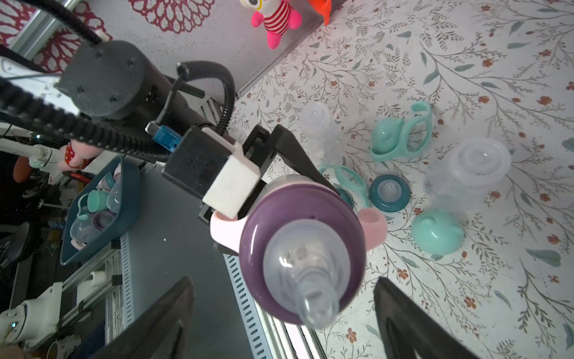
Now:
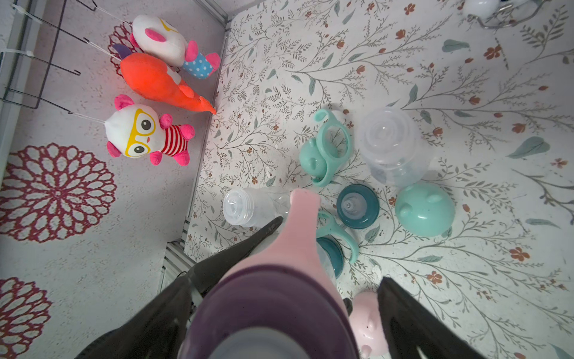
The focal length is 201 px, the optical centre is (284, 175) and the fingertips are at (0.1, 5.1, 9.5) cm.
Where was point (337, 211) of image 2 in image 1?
[370, 185]
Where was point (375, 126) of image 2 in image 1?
[480, 148]
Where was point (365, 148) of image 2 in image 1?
[456, 159]
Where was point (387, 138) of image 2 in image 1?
[480, 164]
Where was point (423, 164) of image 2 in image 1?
[467, 205]
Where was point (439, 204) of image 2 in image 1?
[455, 236]
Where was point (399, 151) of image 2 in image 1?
[477, 180]
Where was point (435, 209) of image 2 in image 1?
[449, 237]
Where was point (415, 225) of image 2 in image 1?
[423, 235]
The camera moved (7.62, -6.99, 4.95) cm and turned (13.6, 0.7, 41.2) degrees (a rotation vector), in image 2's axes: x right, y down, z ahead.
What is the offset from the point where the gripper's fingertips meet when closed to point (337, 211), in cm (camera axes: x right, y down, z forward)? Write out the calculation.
Match in image 1: (370, 185)
Lens distortion: small
Without the rotation = (370, 185) rotated by (-13.6, -0.7, -41.2) degrees = (369, 170)
Disparity in y = 170 - 211 = -41 px
Pixels from centre = 170 - 175 = -5 px
Depth = (focal length * move down - pixels from centre * move ahead) / disparity = (201 * (-6.99) - (-5) * 4.95) / (-41) = (-1404.99 - (-24.75)) / (-41) = -1380.24 / (-41) = 33.7 cm
Right of the camera ≈ 8.8 cm
Down from the camera ≈ 5.6 cm
Offset = (right, down, depth) - fingertips = (8.8, 5.6, 33.7) - (0.1, 5.1, 9.5) = (8.7, 0.5, 24.2) cm
If I closed now, would that point be between the fingertips? no
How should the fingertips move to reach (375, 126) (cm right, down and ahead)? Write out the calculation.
Match in image 1: (480, 148)
Lens distortion: small
Without the rotation = (480, 148) rotated by (-13.6, -0.7, -41.2) degrees = (416, 81)
Disparity in y = 81 - 126 = -45 px
Pixels from centre = 81 - 175 = -94 px
Depth = (focal length * move down - pixels from centre * move ahead) / disparity = (201 * (-6.99) - (-94) * 4.95) / (-45) = (-1404.99 - (-465.3)) / (-45) = -939.69 / (-45) = 20.9 cm
Right of the camera ≈ 9.4 cm
Down from the camera ≈ -4.8 cm
Offset = (right, down, depth) - fingertips = (9.4, -4.8, 20.9) - (0.1, 5.1, 9.5) = (9.3, -9.9, 11.4) cm
If I closed now, would that point be between the fingertips? no
